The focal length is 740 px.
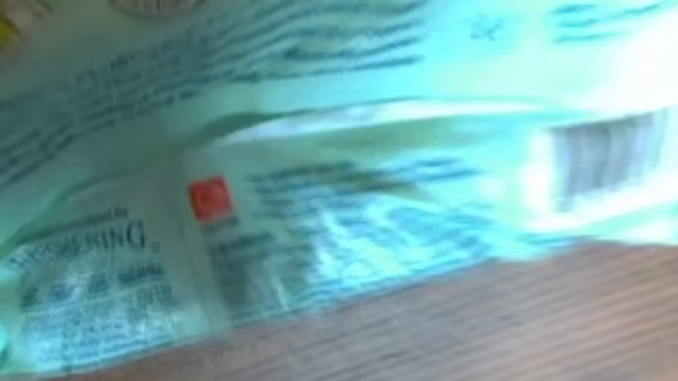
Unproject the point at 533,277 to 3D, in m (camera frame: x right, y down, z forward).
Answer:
(0.036, 0.016, 0.141)

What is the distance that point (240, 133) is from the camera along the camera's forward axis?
0.099m

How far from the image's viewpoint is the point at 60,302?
10.3 cm

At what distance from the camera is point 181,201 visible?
0.330 feet

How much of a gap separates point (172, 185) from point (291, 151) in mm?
17

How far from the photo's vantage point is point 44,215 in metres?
0.099

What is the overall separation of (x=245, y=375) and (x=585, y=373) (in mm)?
69

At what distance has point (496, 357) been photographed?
0.487ft

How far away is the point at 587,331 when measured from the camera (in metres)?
0.148

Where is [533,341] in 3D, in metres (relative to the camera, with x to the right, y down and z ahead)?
(0.038, 0.030, 0.148)

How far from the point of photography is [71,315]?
0.340 ft

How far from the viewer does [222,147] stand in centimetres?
9.9

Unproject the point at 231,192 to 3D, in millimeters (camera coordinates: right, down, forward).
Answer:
(-15, 0, 101)

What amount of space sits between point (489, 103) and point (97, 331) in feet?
0.209

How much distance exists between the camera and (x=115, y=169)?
0.098 meters

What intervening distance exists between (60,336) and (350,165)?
0.049 meters
